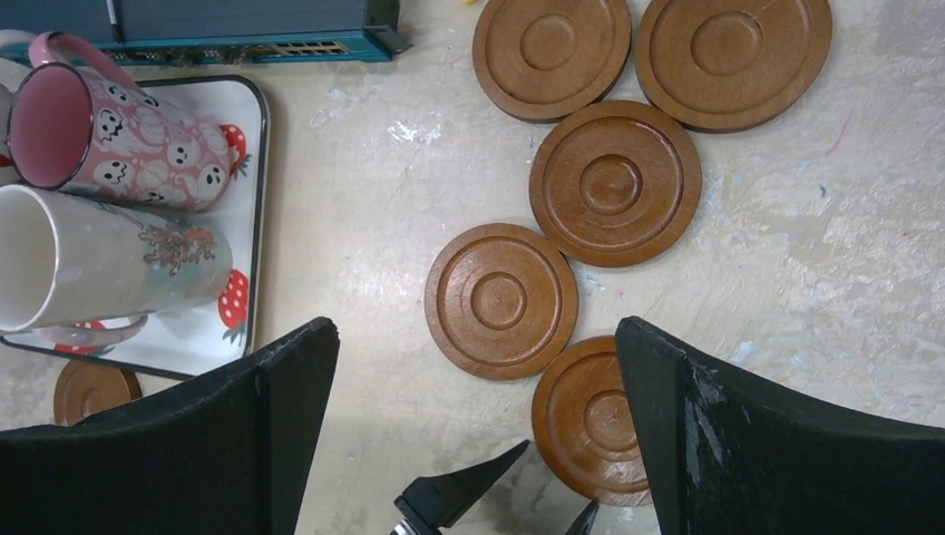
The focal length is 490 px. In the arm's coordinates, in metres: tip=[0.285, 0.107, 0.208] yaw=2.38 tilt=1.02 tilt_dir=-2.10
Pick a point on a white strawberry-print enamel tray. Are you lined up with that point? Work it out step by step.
White strawberry-print enamel tray: pixel (188, 340)
Spot straight below the gripper: (576, 319)
Gap right in the image ≈ -0.347 m
Gap up in the image ≈ -0.019 m
Image right, in the arm's axes = (cos(yaw), sin(yaw)) = (cos(2.38), sin(2.38)) = (-0.724, 0.690)
Image up, in the arm's axes = (-sin(yaw), cos(yaw)) = (-0.690, -0.724)
Move = gap right × image right + gap up × image up = -0.347 × (-0.724, 0.690) + (-0.019) × (-0.690, -0.724) = (0.264, -0.226) m
New position = tip + move = (0.285, 0.107) + (0.264, -0.226) = (0.549, -0.119) m
Distance to move = √(0.264² + (-0.226)²) = 0.348 m
Lined up (within 0.02 m)? 0.348 ≥ 0.02, so no
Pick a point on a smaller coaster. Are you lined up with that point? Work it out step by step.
Smaller coaster: pixel (582, 422)
Spot straight below the gripper: (576, 319)
Gap right in the image ≈ 0.002 m
Gap up in the image ≈ -0.069 m
Image right, in the arm's axes = (cos(yaw), sin(yaw)) = (cos(2.38), sin(2.38)) = (-0.724, 0.690)
Image up, in the arm's axes = (-sin(yaw), cos(yaw)) = (-0.690, -0.724)
Move = gap right × image right + gap up × image up = 0.002 × (-0.724, 0.690) + (-0.069) × (-0.690, -0.724) = (0.046, 0.051) m
New position = tip + move = (0.285, 0.107) + (0.046, 0.051) = (0.331, 0.158) m
Distance to move = √(0.046² + 0.051²) = 0.069 m
Lined up (within 0.02 m)? 0.069 ≥ 0.02, so no
